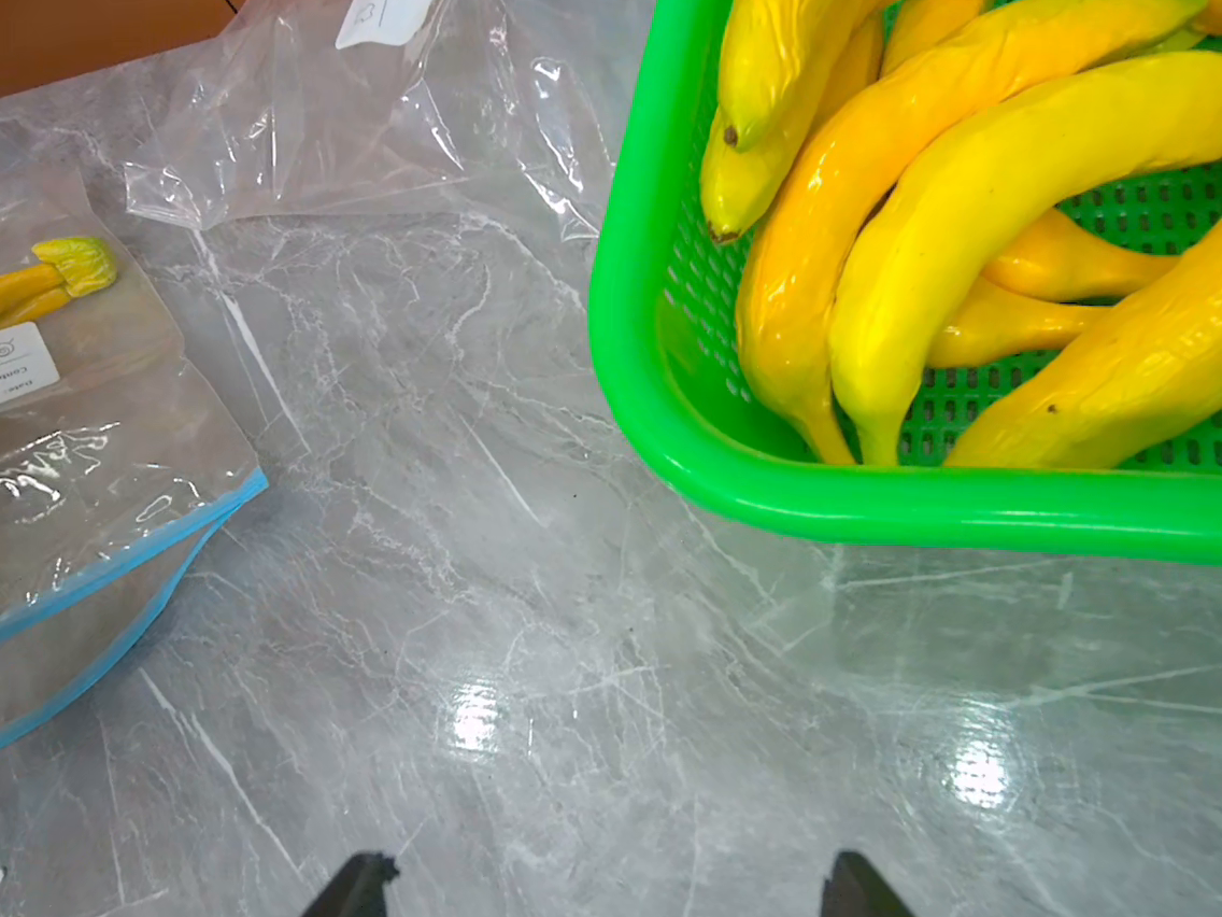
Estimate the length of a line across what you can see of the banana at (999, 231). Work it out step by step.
True size ≈ 14.2 cm
Opposite edges: (832, 373), (1210, 54)
Size in the image = √((1210 - 832)² + (373 - 54)²) = 495 px
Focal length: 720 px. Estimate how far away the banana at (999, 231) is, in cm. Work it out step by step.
Depth = focal length · true size / size in the image = 720 · 14.2 / 495 = 20.7 cm
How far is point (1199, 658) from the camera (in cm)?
20.2
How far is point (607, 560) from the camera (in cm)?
27.1
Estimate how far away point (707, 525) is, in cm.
26.4
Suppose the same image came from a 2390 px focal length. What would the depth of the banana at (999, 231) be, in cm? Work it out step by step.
Depth = focal length · true size / size in the image = 2390 · 14.2 / 495 = 68.6 cm
